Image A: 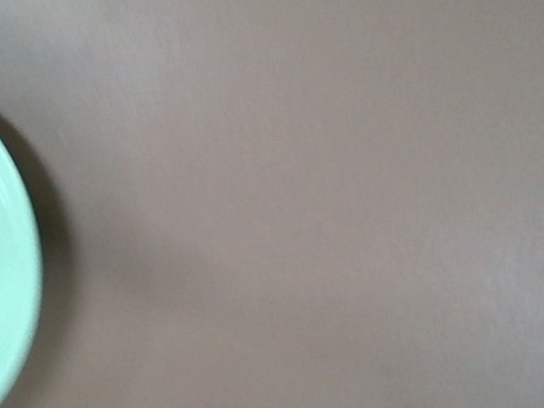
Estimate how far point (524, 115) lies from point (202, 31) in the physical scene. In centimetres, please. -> ~15.3 cm
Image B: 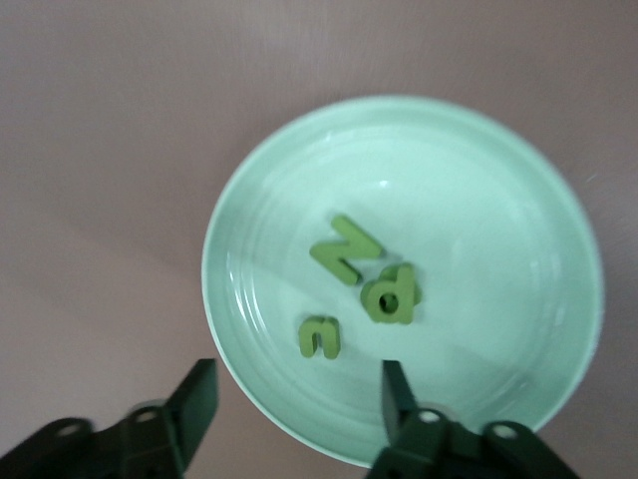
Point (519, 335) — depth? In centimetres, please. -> ~20.2 cm
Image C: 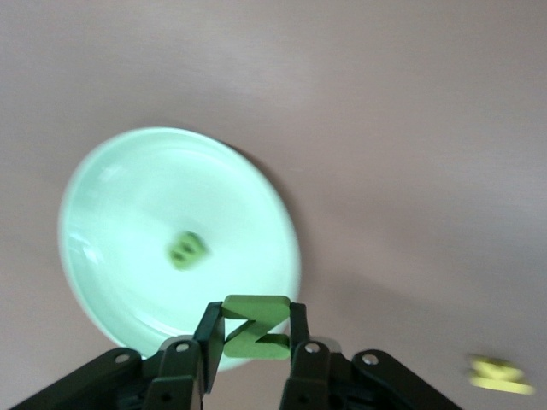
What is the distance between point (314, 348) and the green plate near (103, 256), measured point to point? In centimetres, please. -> ~24.1 cm
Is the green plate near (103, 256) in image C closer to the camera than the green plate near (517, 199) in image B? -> No
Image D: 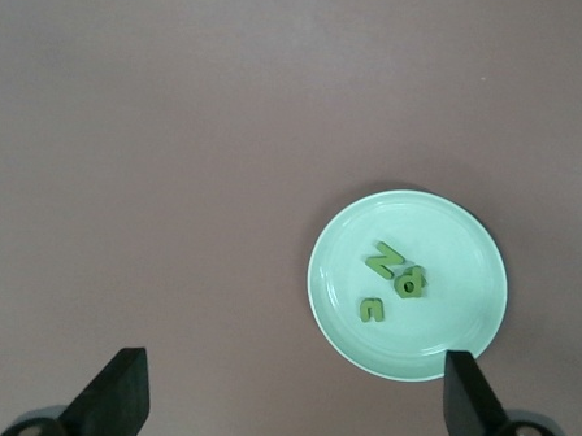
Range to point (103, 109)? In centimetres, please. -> ~59.3 cm
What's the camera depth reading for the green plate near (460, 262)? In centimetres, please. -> ~50.7 cm
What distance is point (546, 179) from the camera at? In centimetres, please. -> ~47.6 cm
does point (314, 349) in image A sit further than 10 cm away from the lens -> Yes
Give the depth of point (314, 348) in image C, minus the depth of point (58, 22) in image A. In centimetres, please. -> -16.5 cm
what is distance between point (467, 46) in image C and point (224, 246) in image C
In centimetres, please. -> ~22.2 cm
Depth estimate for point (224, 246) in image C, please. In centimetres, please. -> ~27.0 cm
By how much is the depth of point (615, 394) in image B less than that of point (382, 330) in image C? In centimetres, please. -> 5.7 cm
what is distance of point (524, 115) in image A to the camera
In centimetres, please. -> ~28.1 cm
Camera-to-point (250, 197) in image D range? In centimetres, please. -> ~56.4 cm
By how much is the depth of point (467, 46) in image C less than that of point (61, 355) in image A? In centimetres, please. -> 7.0 cm
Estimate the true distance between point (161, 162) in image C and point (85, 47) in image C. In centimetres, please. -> ~11.3 cm
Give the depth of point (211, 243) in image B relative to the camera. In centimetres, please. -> ~21.5 cm
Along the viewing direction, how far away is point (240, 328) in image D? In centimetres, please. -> ~59.6 cm
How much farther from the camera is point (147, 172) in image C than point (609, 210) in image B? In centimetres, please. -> 8.1 cm
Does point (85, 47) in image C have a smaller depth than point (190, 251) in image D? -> Yes
